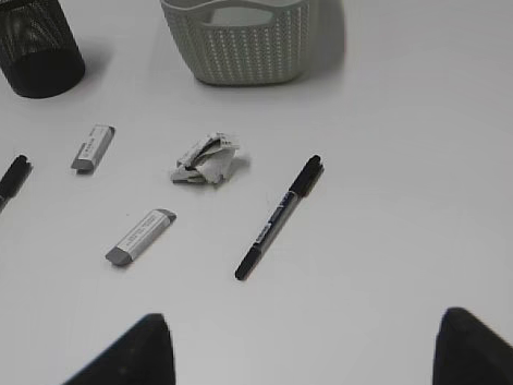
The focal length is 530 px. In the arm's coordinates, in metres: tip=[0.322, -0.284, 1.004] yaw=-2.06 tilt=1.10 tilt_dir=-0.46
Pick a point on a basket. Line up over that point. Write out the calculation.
Basket: pixel (239, 37)
Going straight down, the gripper lands: below the image
Gap right in the image ~ -0.063 m
Gap up in the image ~ 0.400 m
Image right, in the arm's axes = (cos(yaw), sin(yaw)) = (cos(-2.06), sin(-2.06)) = (-0.470, -0.883)
Image up, in the arm's axes = (-sin(yaw), cos(yaw)) = (0.883, -0.470)
Move = gap right * image right + gap up * image up = -0.063 * (-0.470, -0.883) + 0.400 * (0.883, -0.470) = (0.383, -0.132) m
Target = tip + move = (0.322, -0.284) + (0.383, -0.132) = (0.705, -0.416) m
Length of the move = sqrt(0.383**2 + (-0.132)**2) = 0.405 m
Lined up already (within 0.02 m)? 0.405 >= 0.02, so no
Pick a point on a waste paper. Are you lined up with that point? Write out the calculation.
Waste paper: pixel (206, 160)
Going straight down, the gripper lands: below the image
Gap right in the image ~ -0.090 m
Gap up in the image ~ 0.280 m
Image right, in the arm's axes = (cos(yaw), sin(yaw)) = (cos(-2.06), sin(-2.06)) = (-0.470, -0.883)
Image up, in the arm's axes = (-sin(yaw), cos(yaw)) = (0.883, -0.470)
Move = gap right * image right + gap up * image up = -0.090 * (-0.470, -0.883) + 0.280 * (0.883, -0.470) = (0.290, -0.052) m
Target = tip + move = (0.322, -0.284) + (0.290, -0.052) = (0.612, -0.336) m
Length of the move = sqrt(0.290**2 + (-0.052)**2) = 0.295 m
Lined up (within 0.02 m)? 0.295 >= 0.02, so no
